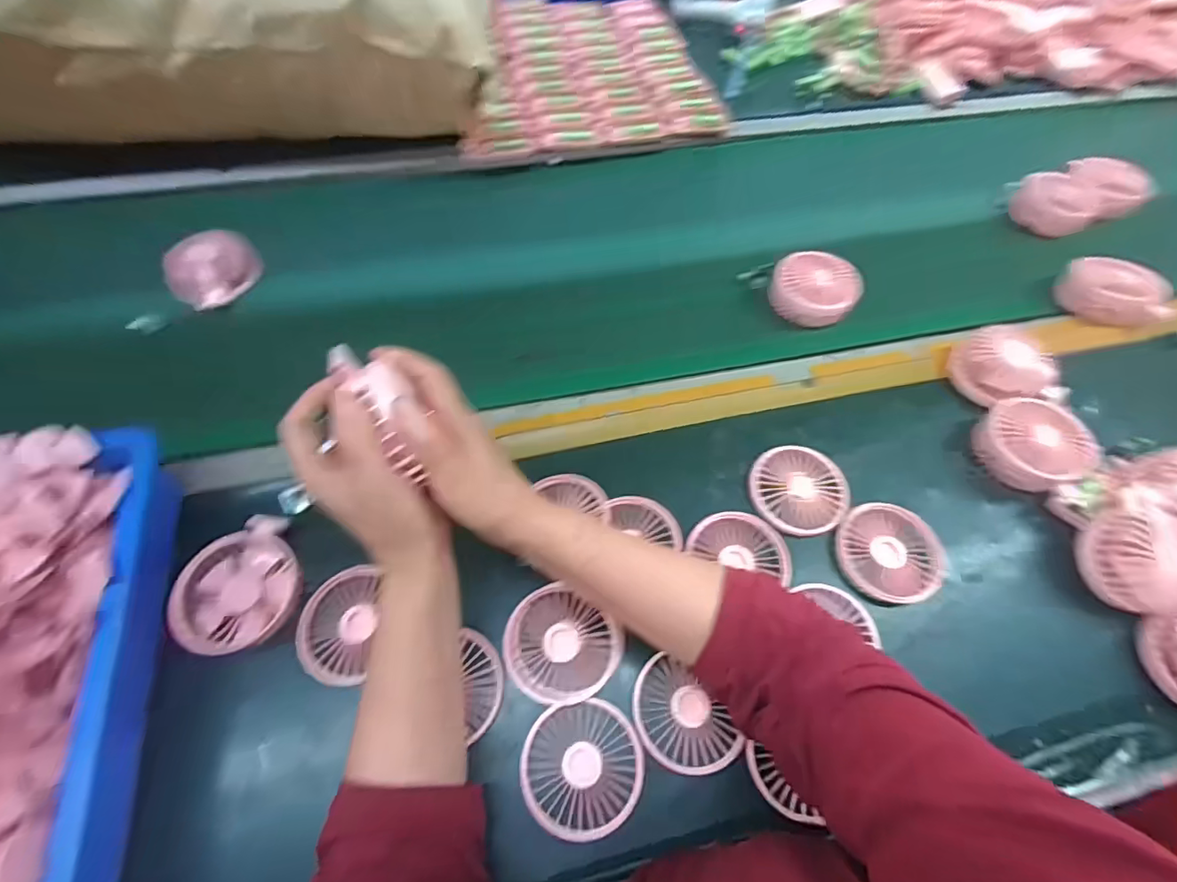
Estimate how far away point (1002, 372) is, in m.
0.53
